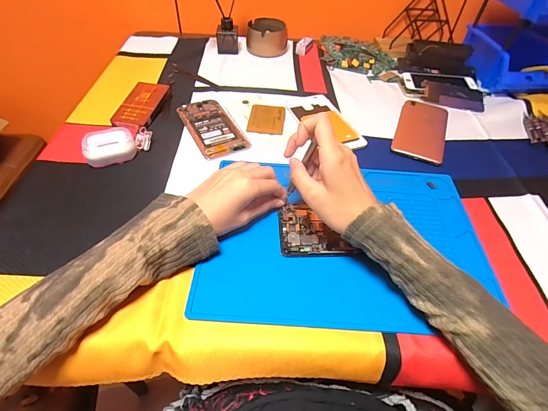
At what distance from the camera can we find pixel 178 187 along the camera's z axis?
0.428 meters

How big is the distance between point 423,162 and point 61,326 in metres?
0.474

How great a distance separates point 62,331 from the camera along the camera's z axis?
0.270 metres

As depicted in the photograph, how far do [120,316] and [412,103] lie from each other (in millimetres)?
543

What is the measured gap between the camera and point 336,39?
2.322ft

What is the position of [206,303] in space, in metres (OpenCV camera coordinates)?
(-0.067, 0.096, 0.325)

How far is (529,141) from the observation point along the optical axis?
0.526 metres

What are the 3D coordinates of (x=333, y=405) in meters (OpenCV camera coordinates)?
(0.058, 0.196, 0.325)

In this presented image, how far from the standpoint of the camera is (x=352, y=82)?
0.634 metres

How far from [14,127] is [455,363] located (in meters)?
1.345

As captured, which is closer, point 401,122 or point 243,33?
point 401,122

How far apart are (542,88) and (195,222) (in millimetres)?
710

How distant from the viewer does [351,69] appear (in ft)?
2.188

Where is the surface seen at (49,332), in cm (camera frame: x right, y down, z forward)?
(-18.0, 10.2, 26.5)

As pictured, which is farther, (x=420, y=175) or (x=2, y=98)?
(x=2, y=98)

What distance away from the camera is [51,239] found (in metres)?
0.380

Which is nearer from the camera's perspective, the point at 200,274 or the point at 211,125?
the point at 200,274

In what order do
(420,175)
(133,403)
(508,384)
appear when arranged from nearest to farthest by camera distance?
(508,384), (420,175), (133,403)

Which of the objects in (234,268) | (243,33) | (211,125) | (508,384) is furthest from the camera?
(243,33)

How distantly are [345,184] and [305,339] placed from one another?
15.2 cm

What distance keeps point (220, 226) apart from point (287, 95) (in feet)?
1.102

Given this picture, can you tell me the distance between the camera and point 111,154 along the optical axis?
44.6 centimetres

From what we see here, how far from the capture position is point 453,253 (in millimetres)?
377
